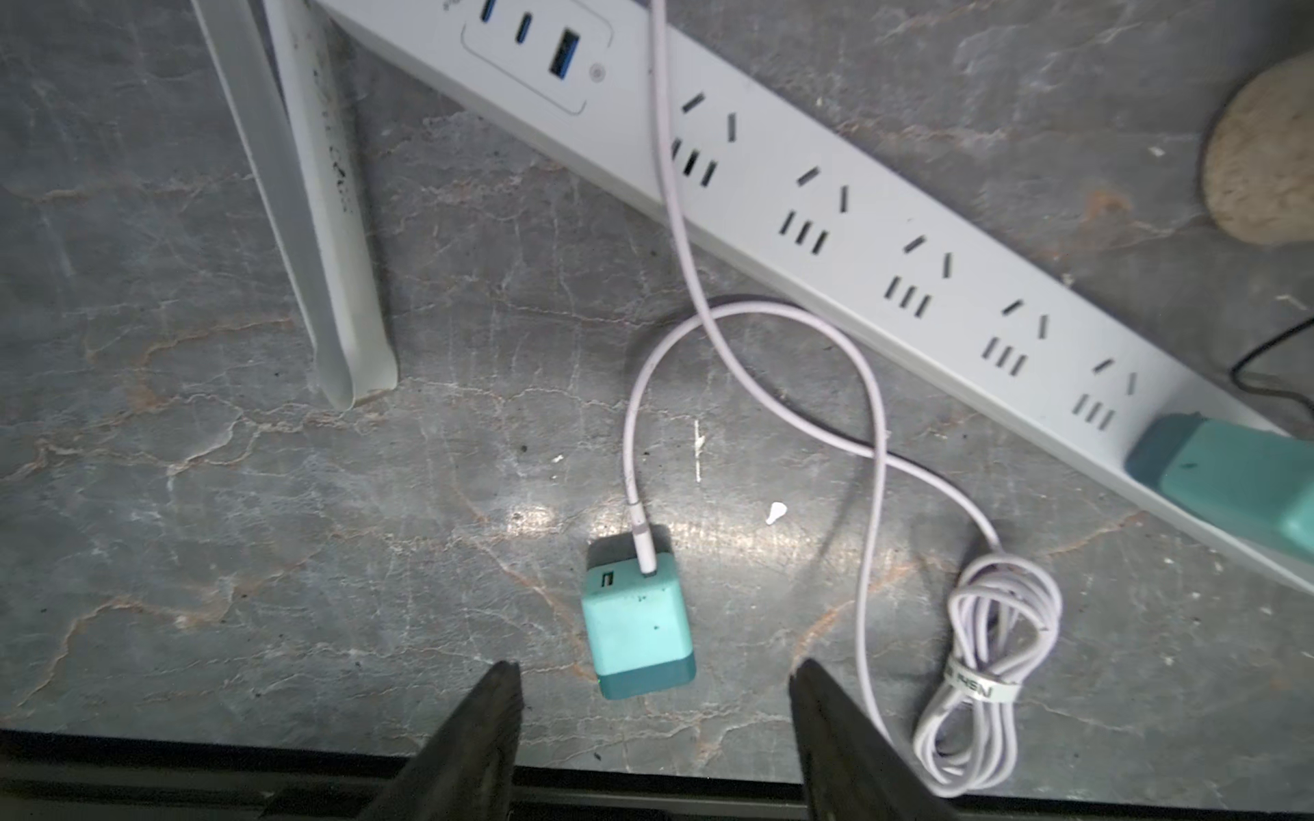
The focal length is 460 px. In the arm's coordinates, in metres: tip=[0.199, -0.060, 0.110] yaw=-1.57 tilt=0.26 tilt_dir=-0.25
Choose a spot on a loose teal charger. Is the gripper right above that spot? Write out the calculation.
Loose teal charger: at (639, 627)
Where the gripper would land: (638, 495)
Error right in the picture ≈ 0.000 m
Error up in the picture ≈ -0.047 m
Picture right, in the arm's axes = (cos(yaw), sin(yaw)) = (cos(-1.57), sin(-1.57)) = (0.001, -1.000)
Picture up, in the arm's axes = (-sin(yaw), cos(yaw)) = (1.000, 0.001)
Move = error right · picture right + error up · picture up = 0.000 · (0.001, -1.000) + (-0.047) · (1.000, 0.001) = (-0.047, 0.000) m
New position = tip + move = (0.199, -0.060) + (-0.047, 0.000) = (0.152, -0.060) m
Distance to move = √((-0.047)² + 0.000²) = 0.047 m
Lined up (within 0.02 m)? 0.047 ≥ 0.02, so no
